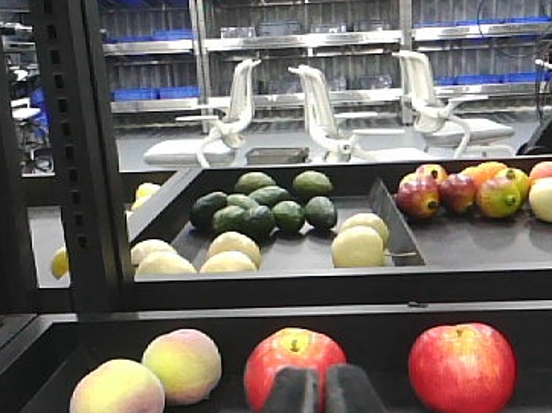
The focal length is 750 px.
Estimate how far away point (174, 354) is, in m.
0.74
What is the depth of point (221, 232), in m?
1.31
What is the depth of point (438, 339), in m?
0.70
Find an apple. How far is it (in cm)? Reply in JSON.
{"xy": [462, 363], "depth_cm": 67.4}
